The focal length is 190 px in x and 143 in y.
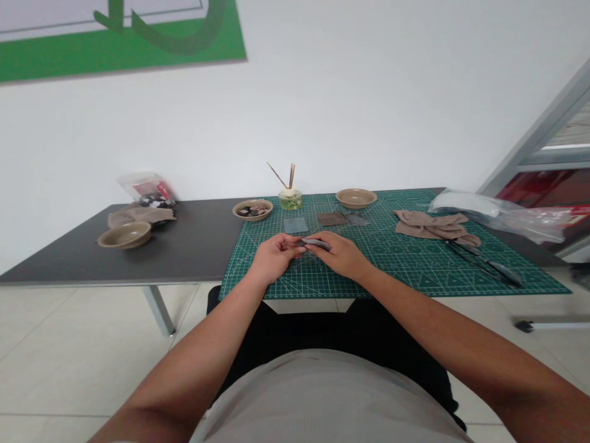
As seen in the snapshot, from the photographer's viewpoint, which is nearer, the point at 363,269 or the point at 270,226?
the point at 363,269

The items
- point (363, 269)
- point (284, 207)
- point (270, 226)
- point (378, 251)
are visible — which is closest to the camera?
point (363, 269)

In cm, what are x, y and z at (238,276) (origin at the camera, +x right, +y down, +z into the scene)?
(-11.6, 14.9, 38.9)

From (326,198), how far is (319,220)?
14.4 cm

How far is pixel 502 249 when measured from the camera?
1.335 feet

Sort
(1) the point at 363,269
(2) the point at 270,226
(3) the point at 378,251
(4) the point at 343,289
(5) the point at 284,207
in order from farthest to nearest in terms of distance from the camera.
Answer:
(5) the point at 284,207, (2) the point at 270,226, (3) the point at 378,251, (4) the point at 343,289, (1) the point at 363,269

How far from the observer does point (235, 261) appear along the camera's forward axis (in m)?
0.415

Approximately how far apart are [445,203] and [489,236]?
0.458 feet

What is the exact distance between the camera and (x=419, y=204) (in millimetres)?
568

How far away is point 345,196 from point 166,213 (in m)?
0.545

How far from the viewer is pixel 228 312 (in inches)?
11.27

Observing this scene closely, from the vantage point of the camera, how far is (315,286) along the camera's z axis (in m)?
0.360

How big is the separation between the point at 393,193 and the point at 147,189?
83.2 centimetres

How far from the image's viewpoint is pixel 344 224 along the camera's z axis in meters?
0.509

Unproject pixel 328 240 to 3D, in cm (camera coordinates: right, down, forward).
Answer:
(6.0, 4.6, 34.5)

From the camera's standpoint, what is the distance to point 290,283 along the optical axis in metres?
0.365

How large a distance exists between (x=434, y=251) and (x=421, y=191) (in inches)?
12.88

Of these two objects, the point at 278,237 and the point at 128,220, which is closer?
the point at 278,237

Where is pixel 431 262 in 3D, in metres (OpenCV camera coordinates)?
(0.272, 0.108, 0.388)

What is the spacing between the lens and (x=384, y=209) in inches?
21.95

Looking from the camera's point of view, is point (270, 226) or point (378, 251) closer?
point (378, 251)

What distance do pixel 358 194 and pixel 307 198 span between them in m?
0.163

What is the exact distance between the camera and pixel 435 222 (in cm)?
46.6
